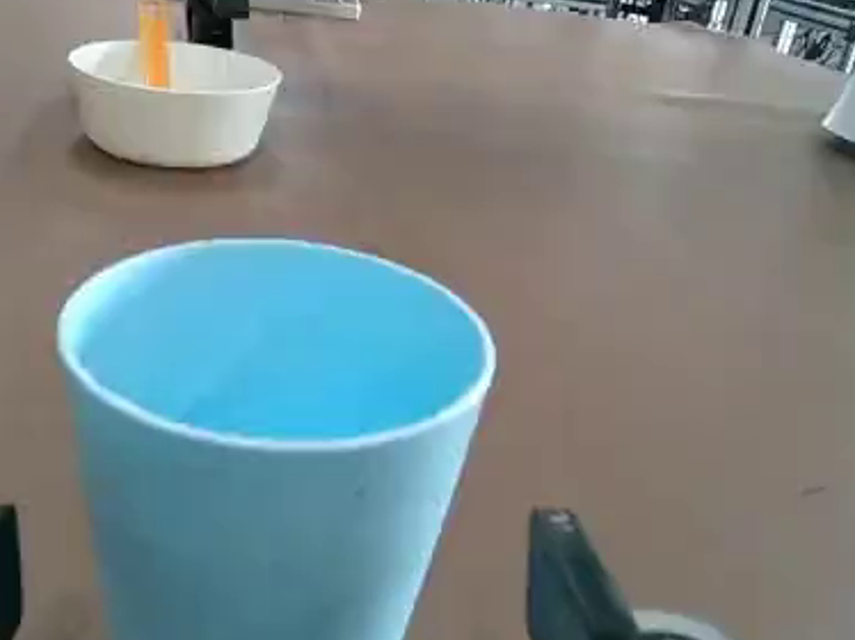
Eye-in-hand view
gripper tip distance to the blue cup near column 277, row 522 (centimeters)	2.4
